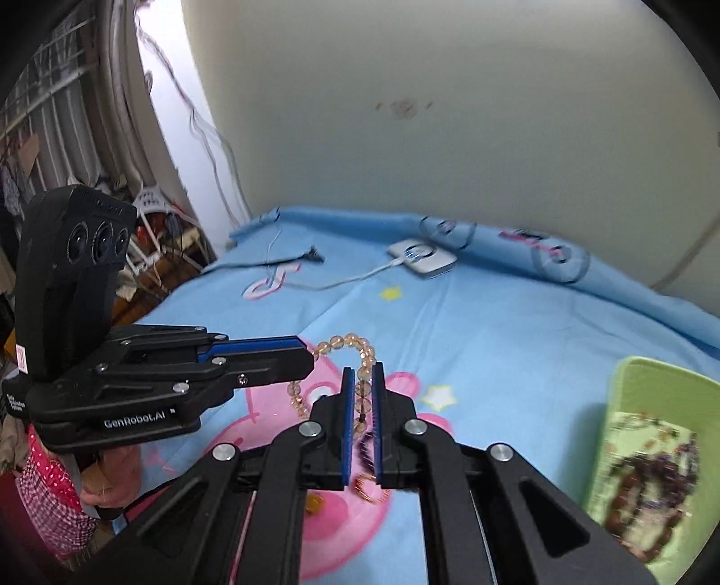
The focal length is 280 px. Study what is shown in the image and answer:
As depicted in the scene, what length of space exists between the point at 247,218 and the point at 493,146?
0.676 m

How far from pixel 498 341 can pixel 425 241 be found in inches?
7.54

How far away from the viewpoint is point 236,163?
60.0 centimetres

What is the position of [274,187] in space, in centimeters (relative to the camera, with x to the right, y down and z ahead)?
(-20.1, -27.5, 56.6)

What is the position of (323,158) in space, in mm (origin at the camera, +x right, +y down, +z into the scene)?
(-68, -259, 426)

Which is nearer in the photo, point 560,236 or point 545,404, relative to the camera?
point 545,404

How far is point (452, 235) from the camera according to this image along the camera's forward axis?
0.339 metres

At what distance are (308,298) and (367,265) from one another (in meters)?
0.096

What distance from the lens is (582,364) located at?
7.48 inches

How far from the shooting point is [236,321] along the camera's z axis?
1.180ft

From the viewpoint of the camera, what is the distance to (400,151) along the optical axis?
33.5 centimetres

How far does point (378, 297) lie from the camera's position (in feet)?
1.087

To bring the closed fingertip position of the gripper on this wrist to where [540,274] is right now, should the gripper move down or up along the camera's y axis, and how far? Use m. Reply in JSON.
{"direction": "up", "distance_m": 0.075}

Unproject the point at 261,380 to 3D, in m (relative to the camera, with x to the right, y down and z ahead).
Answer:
(-0.046, 0.033, 0.116)

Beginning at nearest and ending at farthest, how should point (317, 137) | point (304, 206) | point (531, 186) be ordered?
point (531, 186) → point (317, 137) → point (304, 206)

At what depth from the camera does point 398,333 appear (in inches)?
10.96

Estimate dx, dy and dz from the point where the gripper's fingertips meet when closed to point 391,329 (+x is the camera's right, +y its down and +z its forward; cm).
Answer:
(2.9, -1.4, 15.5)

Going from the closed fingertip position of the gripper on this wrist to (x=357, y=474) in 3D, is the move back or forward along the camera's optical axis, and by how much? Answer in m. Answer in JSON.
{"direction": "forward", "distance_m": 0.047}

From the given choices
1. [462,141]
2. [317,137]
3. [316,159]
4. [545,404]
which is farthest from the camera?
[316,159]

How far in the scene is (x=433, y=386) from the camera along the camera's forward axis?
0.727 ft

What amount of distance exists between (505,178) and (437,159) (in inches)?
3.59

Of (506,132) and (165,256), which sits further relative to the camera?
(165,256)

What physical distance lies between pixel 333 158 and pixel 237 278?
0.873 ft

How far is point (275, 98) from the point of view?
1.272 ft

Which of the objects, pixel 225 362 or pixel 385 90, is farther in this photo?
pixel 385 90

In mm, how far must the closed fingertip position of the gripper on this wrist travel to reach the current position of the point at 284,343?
46

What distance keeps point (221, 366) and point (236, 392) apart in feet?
0.605
